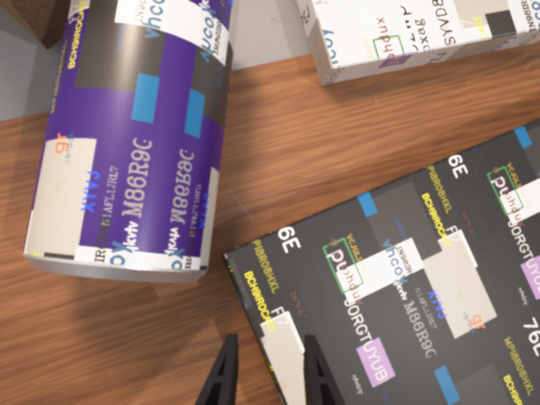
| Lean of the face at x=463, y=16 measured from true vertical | 90° |
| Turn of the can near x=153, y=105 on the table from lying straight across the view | 84° |
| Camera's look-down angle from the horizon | 78° |
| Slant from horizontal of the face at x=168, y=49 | 17° |
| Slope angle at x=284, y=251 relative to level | 0° |
